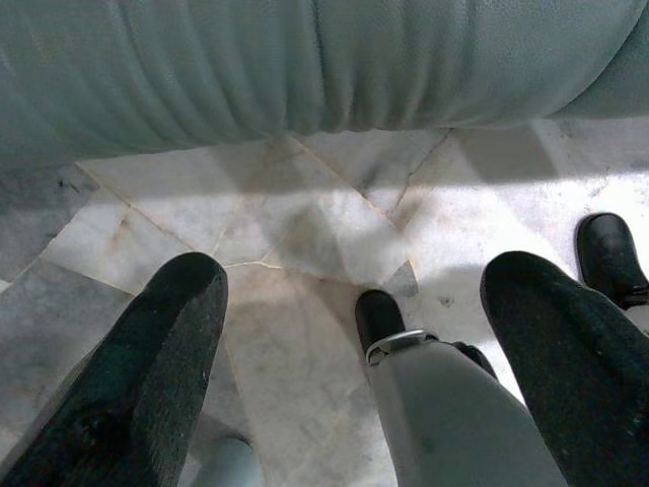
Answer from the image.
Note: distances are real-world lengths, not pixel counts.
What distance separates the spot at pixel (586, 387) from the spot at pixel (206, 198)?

63.8 centimeters.

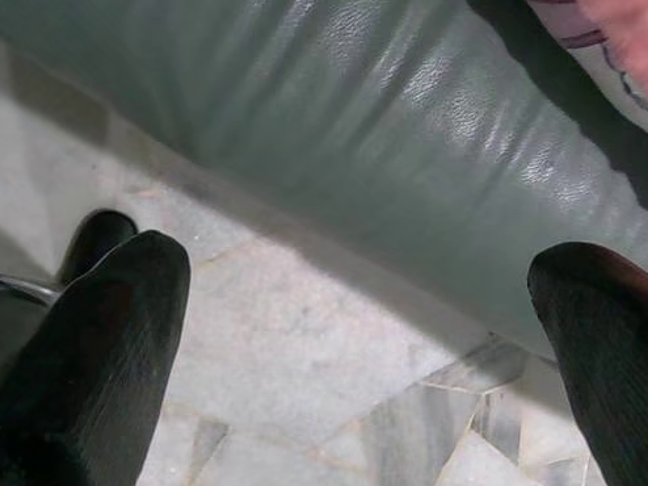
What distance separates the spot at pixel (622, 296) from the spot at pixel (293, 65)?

17.4 centimeters.

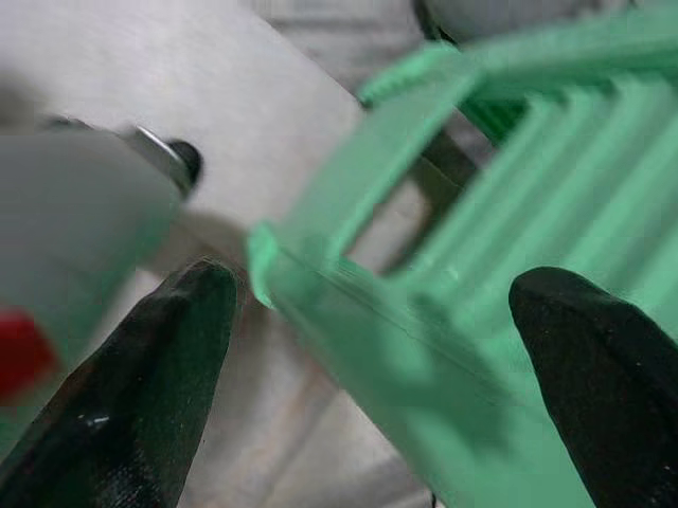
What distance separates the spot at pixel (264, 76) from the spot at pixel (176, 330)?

57.2 centimeters.

